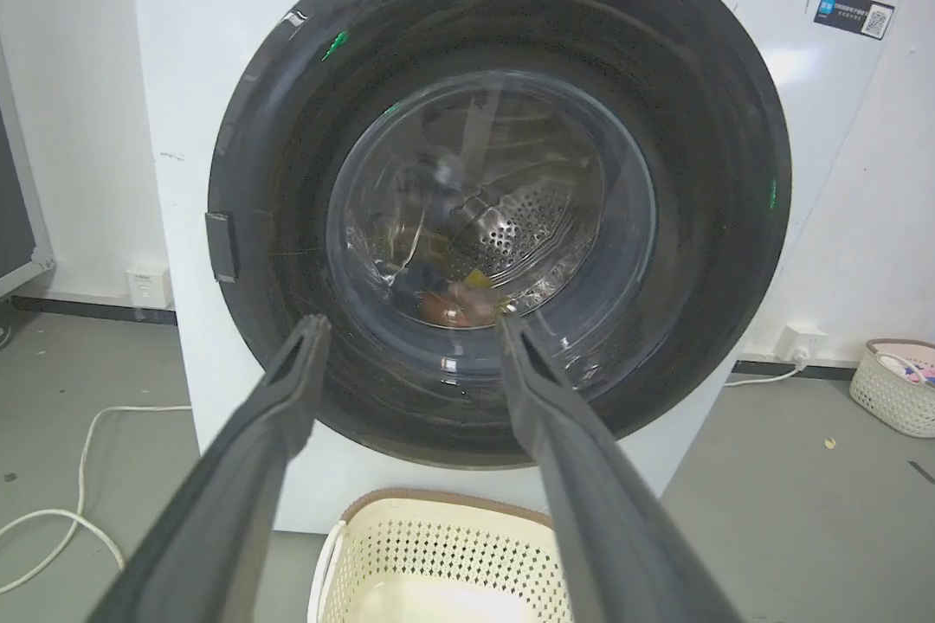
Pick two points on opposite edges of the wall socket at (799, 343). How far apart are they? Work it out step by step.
Real size ≈ 10.8 cm
Edges: (781, 334), (818, 353)
Size in the image = √((818 − 781)² + (353 − 334)²) = 42 px
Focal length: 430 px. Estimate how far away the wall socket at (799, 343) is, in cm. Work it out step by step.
Depth = focal length × real size ÷ size in the image = 430 × 10.8 ÷ 42 = 110.6 cm
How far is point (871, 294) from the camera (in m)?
1.037
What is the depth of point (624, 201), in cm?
38.5
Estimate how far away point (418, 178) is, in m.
0.407
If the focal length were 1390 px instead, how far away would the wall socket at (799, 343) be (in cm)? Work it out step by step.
Depth = focal length × real size ÷ size in the image = 1390 × 10.8 ÷ 42 = 357.4 cm
